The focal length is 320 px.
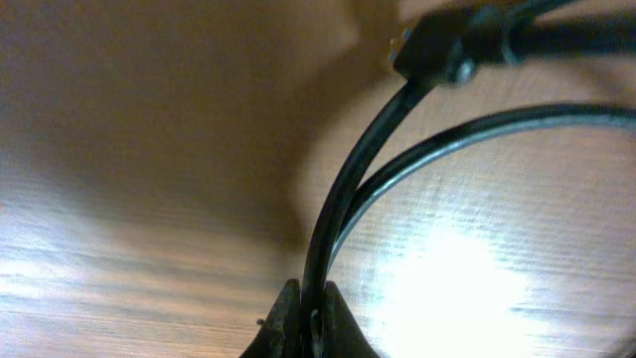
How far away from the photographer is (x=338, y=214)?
95mm

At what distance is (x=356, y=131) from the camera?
102 millimetres

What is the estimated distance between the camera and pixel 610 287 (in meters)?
0.115

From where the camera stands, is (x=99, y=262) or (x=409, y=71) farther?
(x=99, y=262)

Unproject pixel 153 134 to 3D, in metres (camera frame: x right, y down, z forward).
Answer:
(-0.052, -0.014, 0.104)

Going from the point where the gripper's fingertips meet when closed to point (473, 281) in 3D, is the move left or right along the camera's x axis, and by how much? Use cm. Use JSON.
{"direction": "right", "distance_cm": 5.7}

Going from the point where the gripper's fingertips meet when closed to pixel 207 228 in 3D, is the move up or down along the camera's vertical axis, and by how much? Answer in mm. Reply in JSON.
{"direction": "up", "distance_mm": 17}

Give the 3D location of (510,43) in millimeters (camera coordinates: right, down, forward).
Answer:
(47, -32, 77)

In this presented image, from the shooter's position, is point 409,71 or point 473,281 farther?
point 473,281

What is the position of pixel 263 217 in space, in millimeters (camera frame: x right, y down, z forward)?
(-18, 13, 110)

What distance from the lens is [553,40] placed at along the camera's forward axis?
2.84 inches

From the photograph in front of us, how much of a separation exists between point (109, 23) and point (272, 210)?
7.5 cm

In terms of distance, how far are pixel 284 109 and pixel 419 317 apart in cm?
9.0

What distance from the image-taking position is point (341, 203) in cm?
9.4

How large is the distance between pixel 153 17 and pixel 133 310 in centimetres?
10.4

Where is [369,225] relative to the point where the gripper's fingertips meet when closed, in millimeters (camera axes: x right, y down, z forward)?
(19, -19, 15)

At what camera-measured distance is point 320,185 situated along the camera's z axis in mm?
107

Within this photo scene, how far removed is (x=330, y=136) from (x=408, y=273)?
0.057 m

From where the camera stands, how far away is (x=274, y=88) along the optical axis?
0.099m

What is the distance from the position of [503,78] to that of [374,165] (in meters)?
0.046

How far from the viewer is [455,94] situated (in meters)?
0.098

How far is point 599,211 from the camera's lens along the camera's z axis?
0.351ft

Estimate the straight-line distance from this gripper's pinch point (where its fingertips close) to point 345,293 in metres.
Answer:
0.027

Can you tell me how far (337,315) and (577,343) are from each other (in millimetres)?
113
